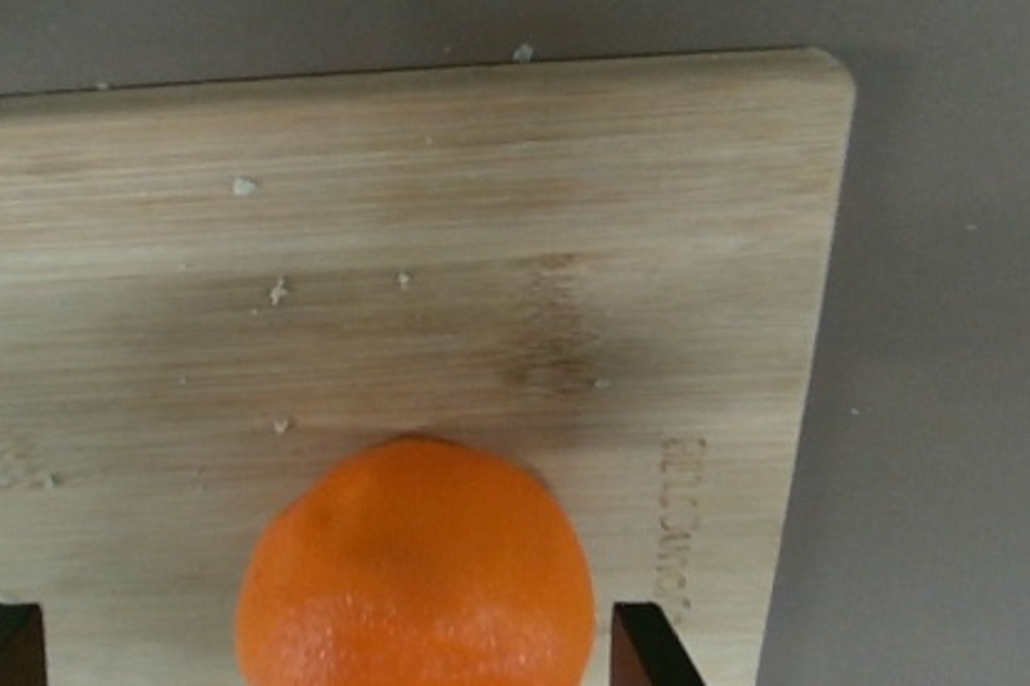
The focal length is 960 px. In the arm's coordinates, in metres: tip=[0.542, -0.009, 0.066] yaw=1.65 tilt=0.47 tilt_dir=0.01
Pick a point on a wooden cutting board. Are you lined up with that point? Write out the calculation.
Wooden cutting board: at (335, 300)
Going straight down, the gripper lands at: (340, 528)
Error right in the image ≈ -0.002 m
Error up in the image ≈ 0.028 m
Image right, in the arm's axes = (cos(yaw), sin(yaw)) = (cos(1.65), sin(1.65)) = (-0.079, 0.997)
Image up, in the arm's axes = (-sin(yaw), cos(yaw)) = (-0.997, -0.079)
Move = error right * image right + error up * image up = -0.002 * (-0.079, 0.997) + 0.028 * (-0.997, -0.079) = (-0.028, -0.004) m
Goal = tip + move = (0.542, -0.009) + (-0.028, -0.004) = (0.514, -0.013) m
Length of the move = sqrt((-0.028)^2 + (-0.004)^2) = 0.028 m
Lined up (within 0.02 m)? 0.028 >= 0.02, so no
